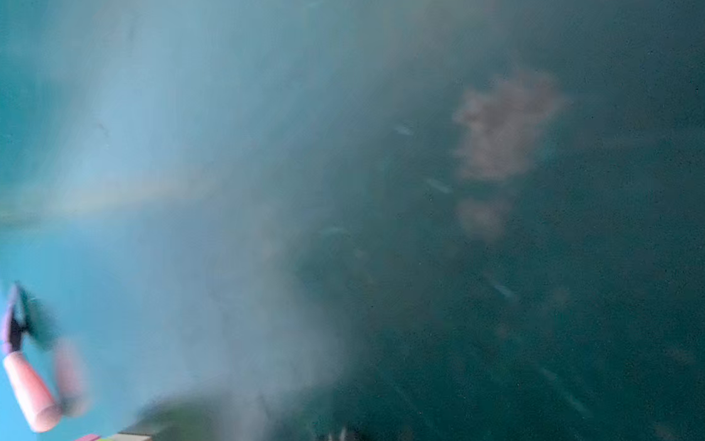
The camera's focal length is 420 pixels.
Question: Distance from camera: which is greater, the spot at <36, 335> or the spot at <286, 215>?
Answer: the spot at <36, 335>

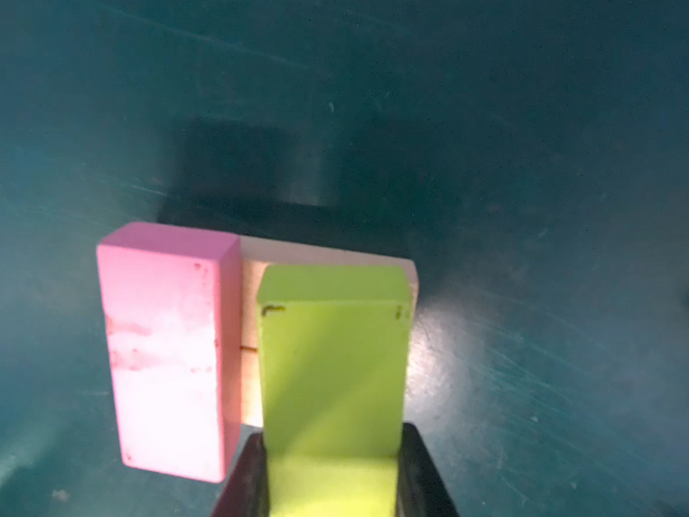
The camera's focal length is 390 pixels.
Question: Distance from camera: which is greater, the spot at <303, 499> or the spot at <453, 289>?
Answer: the spot at <453, 289>

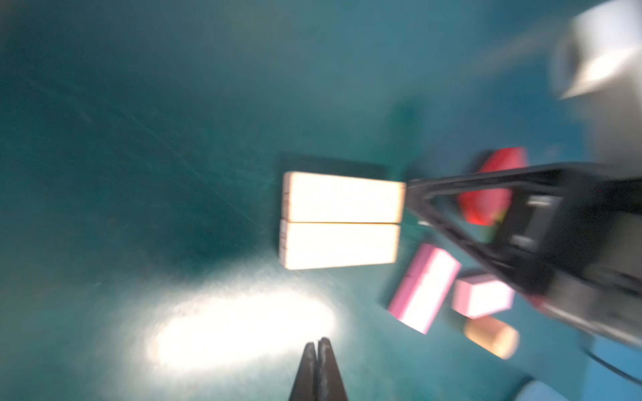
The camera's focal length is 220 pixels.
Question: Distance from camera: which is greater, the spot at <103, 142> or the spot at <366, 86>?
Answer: the spot at <366, 86>

